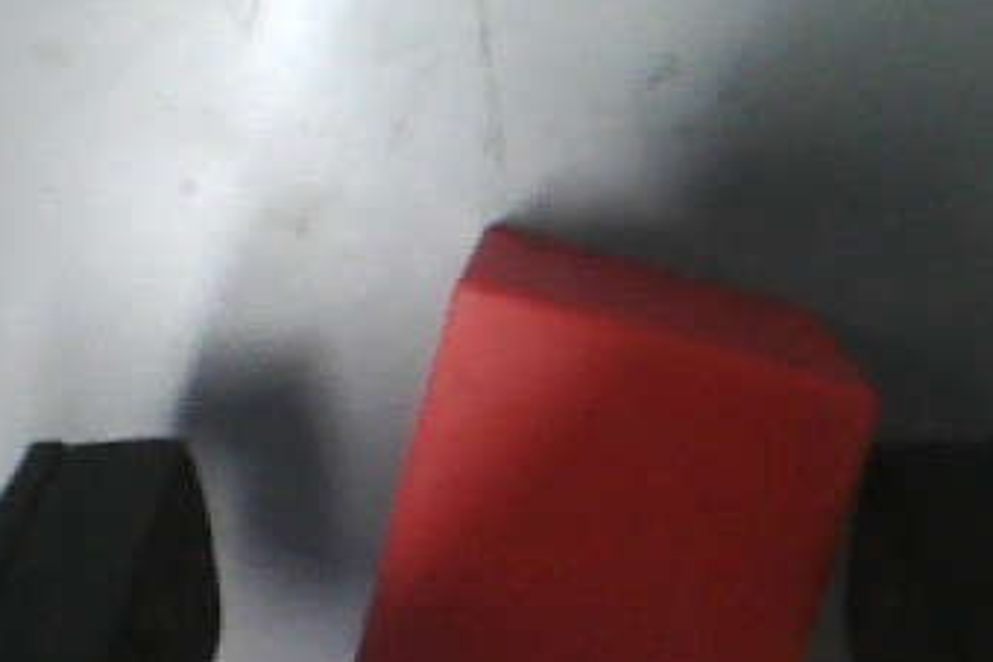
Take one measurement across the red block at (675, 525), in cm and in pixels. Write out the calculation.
Real span ≈ 3.3 cm
Endpoints: (407, 448), (829, 570)
Span in pixels = √((829 − 407)² + (570 − 448)²) = 439 px
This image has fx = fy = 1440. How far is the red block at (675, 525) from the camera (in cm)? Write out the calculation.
Distance from the camera = focal length × real span / span in pixels = 1440 × 3.3 / 439 = 10.8 cm
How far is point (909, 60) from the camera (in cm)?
13.7
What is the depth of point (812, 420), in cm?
11.0
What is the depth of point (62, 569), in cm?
9.7
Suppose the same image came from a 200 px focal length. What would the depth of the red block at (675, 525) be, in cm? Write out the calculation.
Distance from the camera = focal length × real span / span in pixels = 200 × 3.3 / 439 = 1.5 cm
